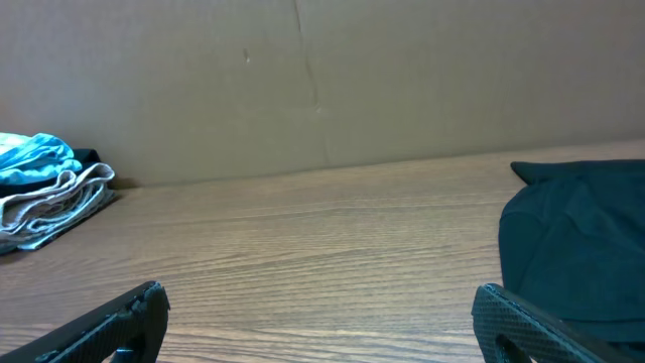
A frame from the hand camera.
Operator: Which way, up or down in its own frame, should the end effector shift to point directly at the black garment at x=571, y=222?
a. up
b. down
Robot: b.
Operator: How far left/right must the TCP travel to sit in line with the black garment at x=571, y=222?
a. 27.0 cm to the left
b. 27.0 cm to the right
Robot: b.
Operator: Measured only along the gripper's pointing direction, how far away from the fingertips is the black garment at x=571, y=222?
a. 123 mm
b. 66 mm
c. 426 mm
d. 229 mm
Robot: d.
